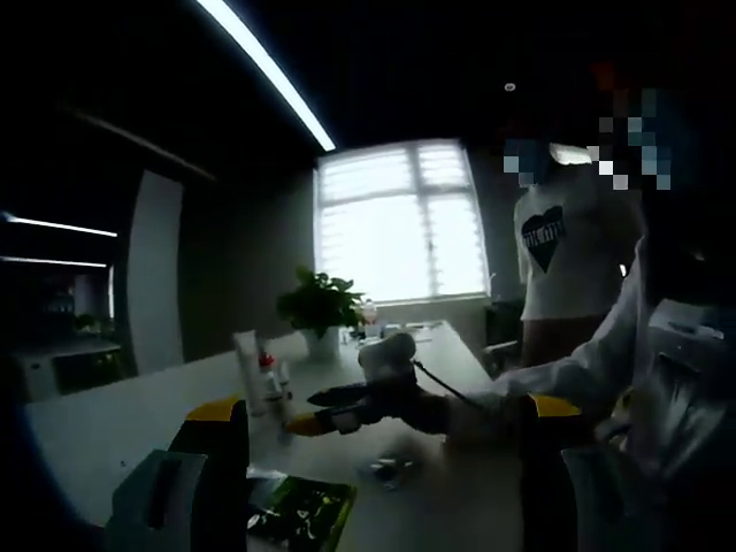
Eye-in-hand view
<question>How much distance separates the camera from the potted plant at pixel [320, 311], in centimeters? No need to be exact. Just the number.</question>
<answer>93</answer>
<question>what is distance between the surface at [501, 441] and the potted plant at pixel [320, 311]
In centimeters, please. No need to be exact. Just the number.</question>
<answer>78</answer>
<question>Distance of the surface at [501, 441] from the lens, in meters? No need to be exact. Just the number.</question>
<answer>0.27</answer>
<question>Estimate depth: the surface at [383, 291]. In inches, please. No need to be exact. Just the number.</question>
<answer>95</answer>
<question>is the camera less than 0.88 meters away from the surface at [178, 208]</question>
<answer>no</answer>
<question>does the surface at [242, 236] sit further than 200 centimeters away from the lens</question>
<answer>yes</answer>
